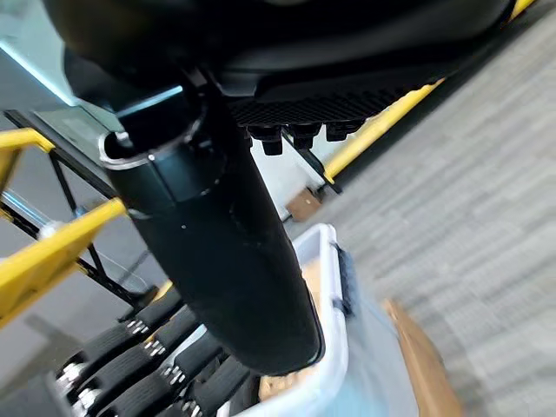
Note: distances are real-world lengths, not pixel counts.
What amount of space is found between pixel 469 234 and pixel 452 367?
0.435 metres

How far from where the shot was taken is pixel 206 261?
59mm

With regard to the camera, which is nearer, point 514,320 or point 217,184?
point 217,184

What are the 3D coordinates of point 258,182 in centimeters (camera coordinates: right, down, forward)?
(-0.5, -0.8, 6.3)

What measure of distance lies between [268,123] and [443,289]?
3.016ft

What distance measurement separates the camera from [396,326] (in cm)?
53.8

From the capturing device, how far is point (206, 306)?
6.6 centimetres

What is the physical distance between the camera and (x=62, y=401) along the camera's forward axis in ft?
0.423

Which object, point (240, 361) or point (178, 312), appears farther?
point (178, 312)

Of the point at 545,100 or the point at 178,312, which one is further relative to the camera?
the point at 545,100

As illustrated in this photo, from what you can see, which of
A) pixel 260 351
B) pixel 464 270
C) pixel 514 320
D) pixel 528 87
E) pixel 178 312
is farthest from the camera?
pixel 528 87

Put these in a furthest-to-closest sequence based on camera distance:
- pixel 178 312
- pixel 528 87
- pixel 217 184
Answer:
pixel 528 87 → pixel 178 312 → pixel 217 184

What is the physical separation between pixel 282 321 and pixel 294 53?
0.066 meters

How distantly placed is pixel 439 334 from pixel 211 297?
855 millimetres

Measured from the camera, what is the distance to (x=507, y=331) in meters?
0.600

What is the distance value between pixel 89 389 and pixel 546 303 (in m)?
0.838

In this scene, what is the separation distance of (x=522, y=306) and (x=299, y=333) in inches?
31.55

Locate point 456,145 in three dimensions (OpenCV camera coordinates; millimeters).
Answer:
(851, -339, 1241)

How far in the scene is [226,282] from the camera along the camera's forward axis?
6.2 centimetres

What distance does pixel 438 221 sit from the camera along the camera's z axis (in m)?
1.003

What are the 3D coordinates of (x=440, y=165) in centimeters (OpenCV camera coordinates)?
(76.7, -24.2, 123.3)

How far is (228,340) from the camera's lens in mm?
73

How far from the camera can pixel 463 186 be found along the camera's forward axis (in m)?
1.025
